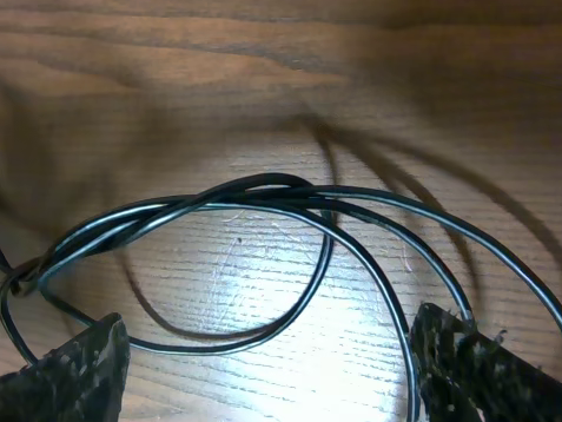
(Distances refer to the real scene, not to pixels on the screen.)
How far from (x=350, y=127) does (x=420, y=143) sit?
0.03 metres

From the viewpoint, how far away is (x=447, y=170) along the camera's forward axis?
0.529 feet

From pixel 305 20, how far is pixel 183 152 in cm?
8.3

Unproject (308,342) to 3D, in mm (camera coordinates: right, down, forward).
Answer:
(13, 65, 191)

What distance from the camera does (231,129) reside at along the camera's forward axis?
180 mm

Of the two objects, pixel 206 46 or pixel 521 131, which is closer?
pixel 521 131

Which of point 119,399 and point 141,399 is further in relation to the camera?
point 141,399

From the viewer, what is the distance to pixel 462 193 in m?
0.16

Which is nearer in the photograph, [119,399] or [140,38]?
[119,399]

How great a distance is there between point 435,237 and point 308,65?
92 mm

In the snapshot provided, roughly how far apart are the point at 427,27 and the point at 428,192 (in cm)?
6.6

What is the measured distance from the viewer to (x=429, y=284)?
17.1 cm

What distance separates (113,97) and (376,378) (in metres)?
0.19

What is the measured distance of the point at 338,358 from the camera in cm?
18.8

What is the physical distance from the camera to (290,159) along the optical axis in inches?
6.93

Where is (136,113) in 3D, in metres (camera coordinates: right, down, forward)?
(-0.074, -0.050, 0.191)

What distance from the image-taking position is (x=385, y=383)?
185 mm

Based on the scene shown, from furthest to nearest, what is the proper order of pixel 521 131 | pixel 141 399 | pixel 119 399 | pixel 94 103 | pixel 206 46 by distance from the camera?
pixel 141 399
pixel 94 103
pixel 206 46
pixel 521 131
pixel 119 399

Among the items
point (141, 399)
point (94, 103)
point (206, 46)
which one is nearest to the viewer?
point (206, 46)

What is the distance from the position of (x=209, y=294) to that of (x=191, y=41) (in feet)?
0.41

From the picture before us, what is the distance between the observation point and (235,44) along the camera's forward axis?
6.78 inches

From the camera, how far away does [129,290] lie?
0.21 m

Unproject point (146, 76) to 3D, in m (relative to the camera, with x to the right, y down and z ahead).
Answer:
(-0.067, -0.067, 0.186)
